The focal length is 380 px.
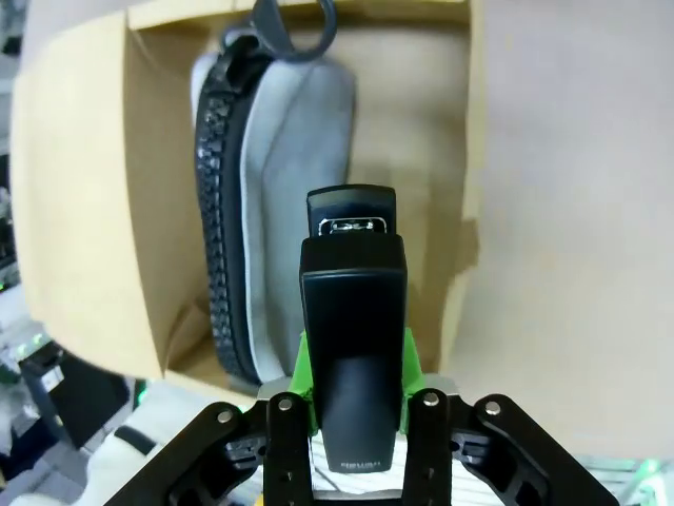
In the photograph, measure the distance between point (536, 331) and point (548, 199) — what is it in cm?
9.6

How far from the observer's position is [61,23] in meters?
0.27

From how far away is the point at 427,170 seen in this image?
0.23 m

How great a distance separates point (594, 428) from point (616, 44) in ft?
1.00

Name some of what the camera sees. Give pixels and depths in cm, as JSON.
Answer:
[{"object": "grey pencil case", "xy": [285, 211], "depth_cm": 20.0}, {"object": "black stapler", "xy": [353, 306], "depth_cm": 10.0}]

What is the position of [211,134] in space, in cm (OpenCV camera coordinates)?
(-5.8, -5.8, 16.4)

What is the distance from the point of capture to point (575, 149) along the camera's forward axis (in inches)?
8.00

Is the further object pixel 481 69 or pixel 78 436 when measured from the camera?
pixel 78 436

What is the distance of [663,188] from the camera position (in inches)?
7.46

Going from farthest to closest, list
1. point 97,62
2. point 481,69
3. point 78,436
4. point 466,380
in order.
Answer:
point 78,436, point 466,380, point 97,62, point 481,69

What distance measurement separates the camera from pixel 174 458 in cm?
8.2

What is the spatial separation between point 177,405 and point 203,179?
0.38 metres

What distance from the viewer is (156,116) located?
209 millimetres

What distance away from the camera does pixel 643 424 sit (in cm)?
24.7

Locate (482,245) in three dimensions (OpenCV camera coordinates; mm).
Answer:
(96, -10, 242)

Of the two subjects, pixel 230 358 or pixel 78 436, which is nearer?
pixel 230 358

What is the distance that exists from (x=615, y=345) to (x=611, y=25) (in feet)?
0.75

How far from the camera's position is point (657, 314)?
217 mm
